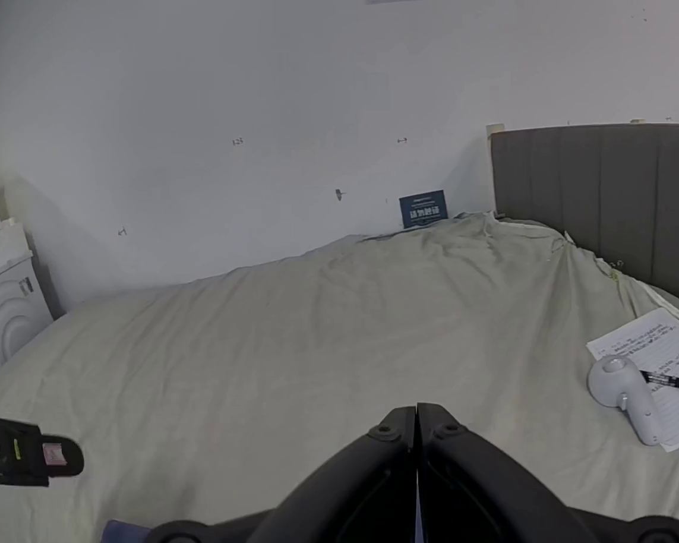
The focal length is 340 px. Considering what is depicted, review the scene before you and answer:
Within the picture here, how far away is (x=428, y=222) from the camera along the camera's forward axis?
4.206ft

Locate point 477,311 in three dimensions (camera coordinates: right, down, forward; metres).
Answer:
(0.240, 0.072, 0.554)

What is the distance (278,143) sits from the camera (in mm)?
1208

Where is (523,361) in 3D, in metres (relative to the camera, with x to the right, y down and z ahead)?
(0.248, 0.129, 0.406)

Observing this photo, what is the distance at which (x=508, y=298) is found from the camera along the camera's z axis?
55.6 cm

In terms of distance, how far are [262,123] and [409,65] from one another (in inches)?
23.05

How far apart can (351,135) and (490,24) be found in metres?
0.729

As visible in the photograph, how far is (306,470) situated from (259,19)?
1.391 m

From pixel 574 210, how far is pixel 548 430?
54.0 centimetres

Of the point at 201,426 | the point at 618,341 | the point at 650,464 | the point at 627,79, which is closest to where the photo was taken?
the point at 650,464

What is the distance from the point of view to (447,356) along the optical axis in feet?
1.554

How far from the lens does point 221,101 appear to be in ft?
3.808

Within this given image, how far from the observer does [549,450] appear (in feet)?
0.904

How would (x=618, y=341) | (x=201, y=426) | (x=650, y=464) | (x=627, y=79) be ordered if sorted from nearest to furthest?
(x=650, y=464) < (x=618, y=341) < (x=201, y=426) < (x=627, y=79)

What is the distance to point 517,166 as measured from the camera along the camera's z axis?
2.872 ft

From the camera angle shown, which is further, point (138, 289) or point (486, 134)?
point (138, 289)

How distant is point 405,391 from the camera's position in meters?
0.437

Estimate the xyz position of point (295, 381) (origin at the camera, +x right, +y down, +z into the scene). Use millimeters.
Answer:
(-75, 174, 525)

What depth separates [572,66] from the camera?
101.7cm

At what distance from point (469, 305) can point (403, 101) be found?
0.891 metres

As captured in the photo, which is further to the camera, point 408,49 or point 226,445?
point 408,49

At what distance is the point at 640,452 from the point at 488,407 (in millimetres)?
191

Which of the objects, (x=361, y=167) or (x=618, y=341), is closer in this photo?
(x=618, y=341)
